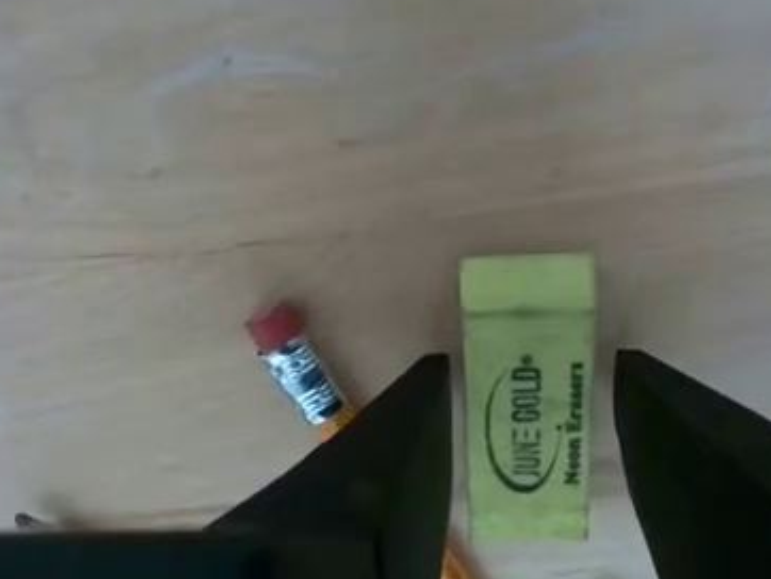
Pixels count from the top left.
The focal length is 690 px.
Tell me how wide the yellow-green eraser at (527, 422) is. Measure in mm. roughly 18 millimetres
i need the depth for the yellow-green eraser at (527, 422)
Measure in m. roughly 0.103 metres
